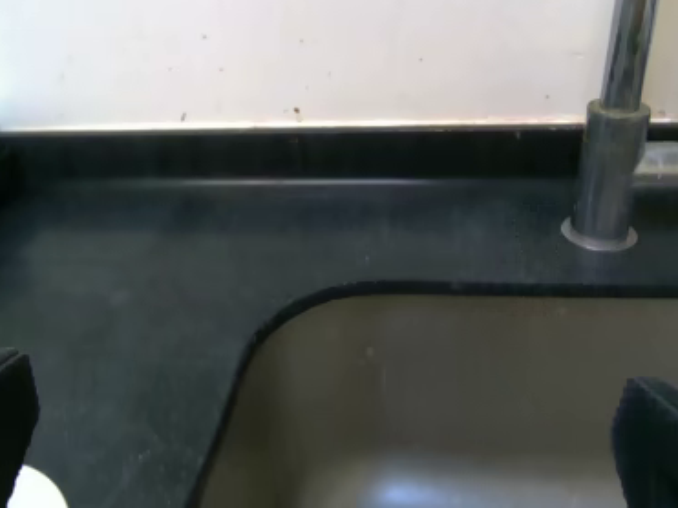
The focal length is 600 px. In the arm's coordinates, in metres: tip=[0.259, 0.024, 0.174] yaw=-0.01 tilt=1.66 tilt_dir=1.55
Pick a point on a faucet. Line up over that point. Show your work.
Faucet: at (640, 33)
Spot straight below the gripper: below the image
Gap right in the image ≈ 0.158 m
Gap up in the image ≈ 0.280 m
Image right, in the arm's axes = (cos(yaw), sin(yaw)) = (cos(-0.01), sin(-0.01)) = (1.000, -0.010)
Image up, in the arm's axes = (-sin(yaw), cos(yaw)) = (0.010, 1.000)
Move = gap right × image right + gap up × image up = 0.158 × (1.000, -0.010) + 0.280 × (0.010, 1.000) = (0.161, 0.278) m
Goal = tip + move = (0.259, 0.024) + (0.161, 0.278) = (0.420, 0.302) m
Length of the move = √(0.161² + 0.278²) = 0.321 m
Lined up already (within 0.02 m)? 0.321 ≥ 0.02, so no
